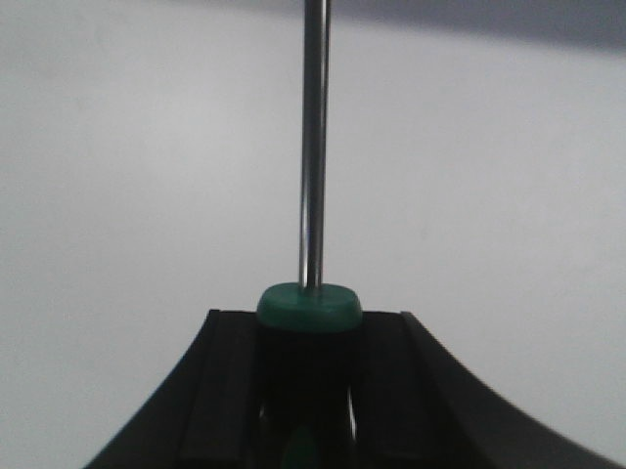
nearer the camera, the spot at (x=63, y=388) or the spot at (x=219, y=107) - the spot at (x=63, y=388)
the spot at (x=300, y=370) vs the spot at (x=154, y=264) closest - the spot at (x=300, y=370)
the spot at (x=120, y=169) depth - 42.7 cm
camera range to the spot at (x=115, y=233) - 40.7 cm
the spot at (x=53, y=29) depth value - 48.7 cm
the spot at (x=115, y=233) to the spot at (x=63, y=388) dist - 12.5 cm
